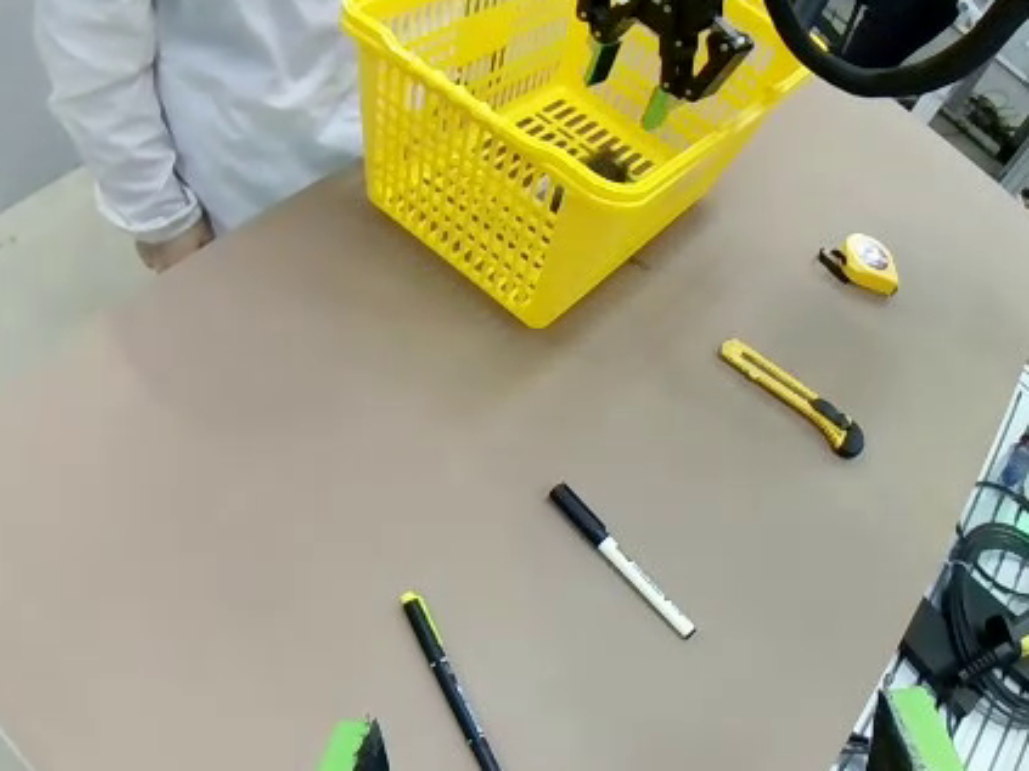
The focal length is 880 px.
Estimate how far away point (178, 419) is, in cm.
55.1
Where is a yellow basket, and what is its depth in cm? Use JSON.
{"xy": [482, 117], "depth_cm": 50.0}
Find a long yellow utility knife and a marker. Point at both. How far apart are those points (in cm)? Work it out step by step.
Long yellow utility knife: at (845, 439), depth: about 71.3 cm
Marker: at (570, 504), depth: about 60.3 cm
Gap across the image: about 23.5 cm
Depth gap = 71.3 - 60.3 = 11.0 cm
Distance = sqrt(gap across the image^2 + depth gap^2) = sqrt(23.5^2 + 11.0^2) = 25.9 cm
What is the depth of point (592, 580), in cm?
59.2
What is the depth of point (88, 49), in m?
0.61
